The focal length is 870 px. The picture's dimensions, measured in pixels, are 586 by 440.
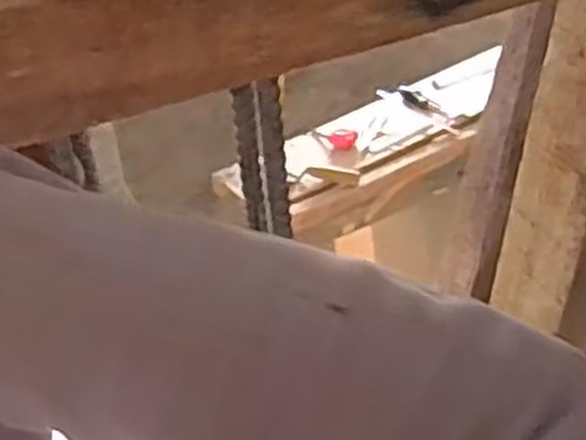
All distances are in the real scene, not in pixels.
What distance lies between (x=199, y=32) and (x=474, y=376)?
0.527 feet

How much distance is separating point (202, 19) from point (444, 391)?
162 millimetres

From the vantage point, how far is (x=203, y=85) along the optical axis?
1.096ft

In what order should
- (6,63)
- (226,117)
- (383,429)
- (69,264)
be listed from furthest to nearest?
(226,117), (6,63), (383,429), (69,264)

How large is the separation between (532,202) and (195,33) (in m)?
0.255

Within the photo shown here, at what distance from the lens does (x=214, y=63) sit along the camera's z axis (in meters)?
0.329

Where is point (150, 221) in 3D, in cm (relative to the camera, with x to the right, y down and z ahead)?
(-3.4, 0.0, 20.5)

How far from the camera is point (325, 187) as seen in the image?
2115 millimetres

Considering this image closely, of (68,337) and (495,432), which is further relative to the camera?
(495,432)

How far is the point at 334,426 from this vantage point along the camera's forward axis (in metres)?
0.224

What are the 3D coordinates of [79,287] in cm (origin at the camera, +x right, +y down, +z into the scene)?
(-4.9, 1.5, 19.8)

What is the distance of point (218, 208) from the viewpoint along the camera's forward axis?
225.0cm

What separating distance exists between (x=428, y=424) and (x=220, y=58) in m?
0.165

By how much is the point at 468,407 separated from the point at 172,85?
0.165m

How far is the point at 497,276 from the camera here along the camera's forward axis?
545 millimetres

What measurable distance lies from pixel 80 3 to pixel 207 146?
2428 mm

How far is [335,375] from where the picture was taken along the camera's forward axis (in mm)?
224

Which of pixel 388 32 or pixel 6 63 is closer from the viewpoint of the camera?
pixel 6 63

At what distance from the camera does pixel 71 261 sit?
0.197 meters

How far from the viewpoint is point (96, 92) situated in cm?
31.4

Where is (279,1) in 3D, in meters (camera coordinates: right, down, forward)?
(-0.005, -0.082, 0.324)

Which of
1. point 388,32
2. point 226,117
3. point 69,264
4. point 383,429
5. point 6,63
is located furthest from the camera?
point 226,117

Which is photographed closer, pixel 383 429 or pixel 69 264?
pixel 69 264
